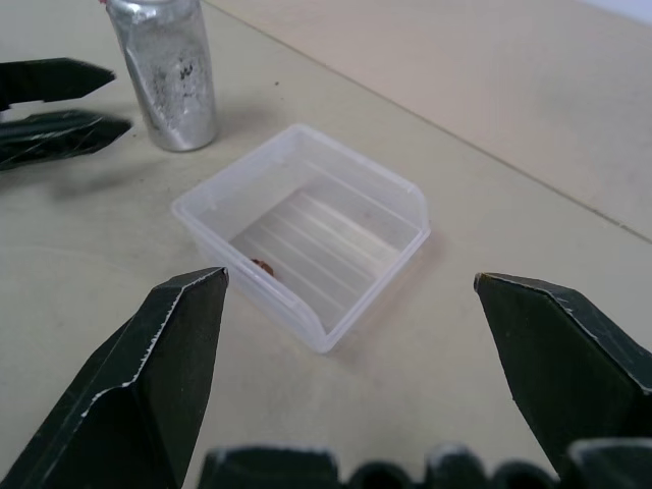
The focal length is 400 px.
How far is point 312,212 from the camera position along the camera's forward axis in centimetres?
30.1

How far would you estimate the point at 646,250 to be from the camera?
0.285 metres

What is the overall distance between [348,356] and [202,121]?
21.8 cm

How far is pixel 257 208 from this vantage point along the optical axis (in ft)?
0.949

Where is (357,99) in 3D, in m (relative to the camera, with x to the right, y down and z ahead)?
(0.036, -0.143, 0.394)

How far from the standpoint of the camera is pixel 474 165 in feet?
1.115

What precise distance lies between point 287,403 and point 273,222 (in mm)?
129

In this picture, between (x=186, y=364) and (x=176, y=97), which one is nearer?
(x=186, y=364)

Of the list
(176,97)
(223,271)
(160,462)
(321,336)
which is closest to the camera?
(160,462)

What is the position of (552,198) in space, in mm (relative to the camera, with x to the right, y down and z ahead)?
(186, -37, 319)

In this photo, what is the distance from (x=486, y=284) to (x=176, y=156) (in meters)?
0.293

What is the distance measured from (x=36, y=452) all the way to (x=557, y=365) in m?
0.082

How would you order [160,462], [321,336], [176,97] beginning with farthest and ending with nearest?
[176,97] → [321,336] → [160,462]

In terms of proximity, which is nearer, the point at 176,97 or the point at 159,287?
the point at 159,287

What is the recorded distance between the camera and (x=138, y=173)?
1.034 ft

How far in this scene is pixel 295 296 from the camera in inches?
8.03

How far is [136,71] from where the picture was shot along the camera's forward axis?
0.275 meters

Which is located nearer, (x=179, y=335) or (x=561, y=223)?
(x=179, y=335)

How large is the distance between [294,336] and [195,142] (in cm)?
19.0

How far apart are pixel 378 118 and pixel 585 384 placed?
34.1 centimetres

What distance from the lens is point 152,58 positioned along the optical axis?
266 mm

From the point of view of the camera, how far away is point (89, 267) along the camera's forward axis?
0.260 m

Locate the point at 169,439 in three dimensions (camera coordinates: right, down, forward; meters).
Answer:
(-0.025, 0.032, 0.065)
